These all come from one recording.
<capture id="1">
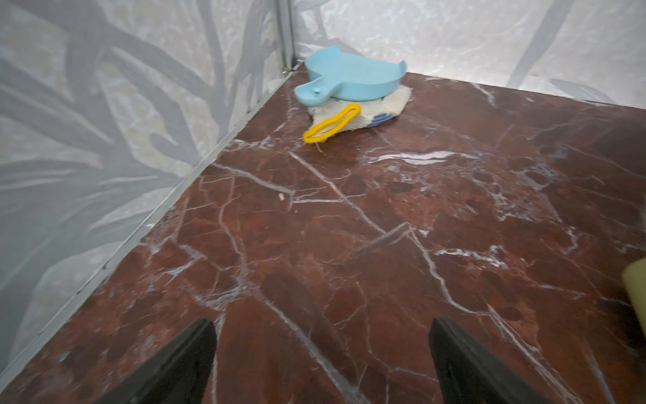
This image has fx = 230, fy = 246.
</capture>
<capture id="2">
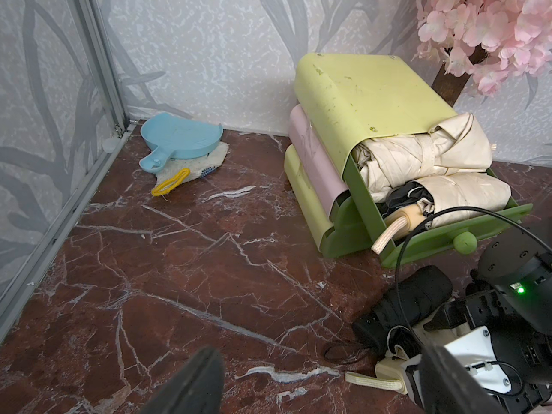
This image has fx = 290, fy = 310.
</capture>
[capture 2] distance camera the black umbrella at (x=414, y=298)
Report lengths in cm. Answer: Approx. 38.0cm
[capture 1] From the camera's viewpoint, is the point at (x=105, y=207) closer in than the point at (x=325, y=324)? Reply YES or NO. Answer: NO
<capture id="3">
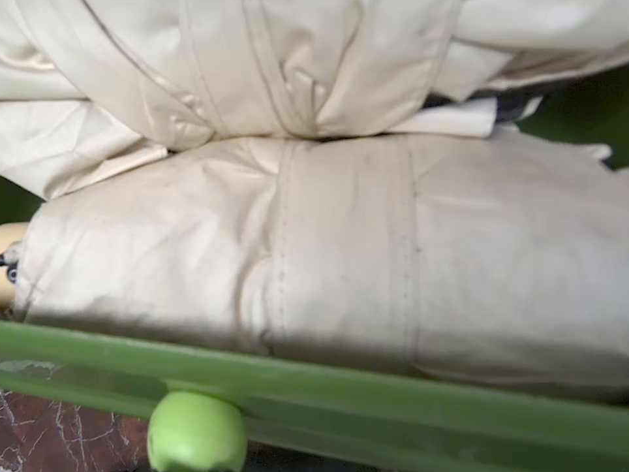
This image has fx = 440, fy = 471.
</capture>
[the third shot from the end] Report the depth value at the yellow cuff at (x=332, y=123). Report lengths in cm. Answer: Approx. 25.2cm
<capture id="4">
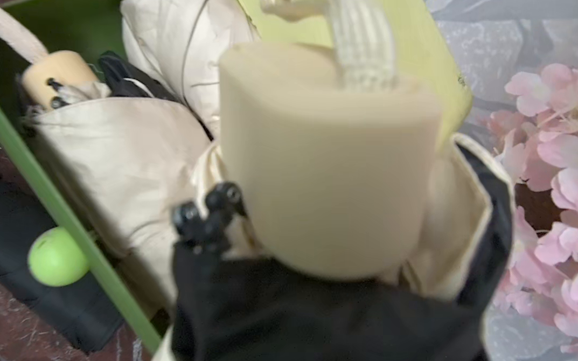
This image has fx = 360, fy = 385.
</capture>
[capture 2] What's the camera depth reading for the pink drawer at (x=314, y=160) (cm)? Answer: Approx. 41.8cm
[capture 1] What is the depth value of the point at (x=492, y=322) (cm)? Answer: Approx. 16.0cm
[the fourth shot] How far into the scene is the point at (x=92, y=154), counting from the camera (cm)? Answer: Approx. 15.4cm
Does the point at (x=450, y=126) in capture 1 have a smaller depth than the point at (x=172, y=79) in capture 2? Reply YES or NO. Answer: YES
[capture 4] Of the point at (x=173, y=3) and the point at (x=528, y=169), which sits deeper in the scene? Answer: The point at (x=528, y=169)
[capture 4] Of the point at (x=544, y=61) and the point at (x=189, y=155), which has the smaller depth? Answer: The point at (x=189, y=155)
